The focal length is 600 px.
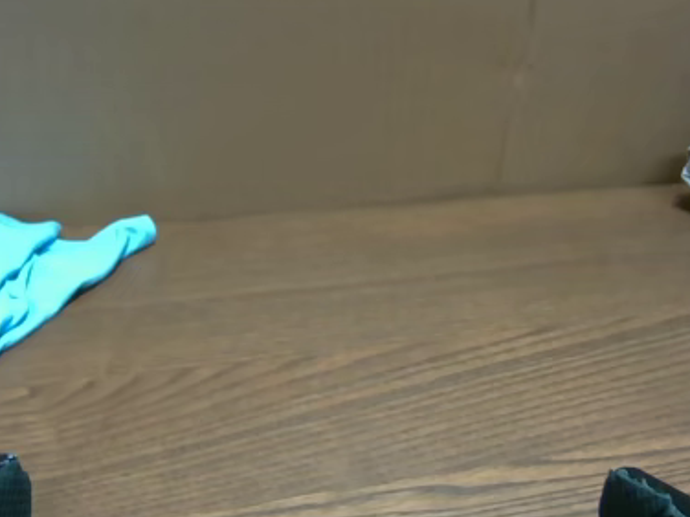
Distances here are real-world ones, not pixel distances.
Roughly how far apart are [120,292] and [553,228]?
0.42 meters

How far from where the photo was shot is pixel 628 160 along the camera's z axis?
2.394 ft

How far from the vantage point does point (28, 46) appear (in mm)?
488

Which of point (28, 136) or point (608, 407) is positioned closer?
point (608, 407)

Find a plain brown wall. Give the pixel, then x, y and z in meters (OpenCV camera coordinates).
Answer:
[279,74], at (-0.061, -0.171, 0.558)

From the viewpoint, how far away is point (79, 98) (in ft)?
1.70

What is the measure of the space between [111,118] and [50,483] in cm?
34.4

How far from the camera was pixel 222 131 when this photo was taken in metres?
0.57

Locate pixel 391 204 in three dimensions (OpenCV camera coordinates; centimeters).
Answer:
(5.0, -5.9, 65.8)

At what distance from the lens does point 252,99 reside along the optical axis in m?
0.56

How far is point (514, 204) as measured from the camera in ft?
2.20

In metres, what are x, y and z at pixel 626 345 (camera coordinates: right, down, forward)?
(0.203, 0.063, 0.437)

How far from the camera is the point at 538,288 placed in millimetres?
507

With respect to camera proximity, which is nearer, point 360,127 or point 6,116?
point 6,116

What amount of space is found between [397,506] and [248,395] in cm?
12.0

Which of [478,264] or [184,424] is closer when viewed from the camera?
[184,424]

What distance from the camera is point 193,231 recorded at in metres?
0.58

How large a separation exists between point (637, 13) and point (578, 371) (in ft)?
1.40
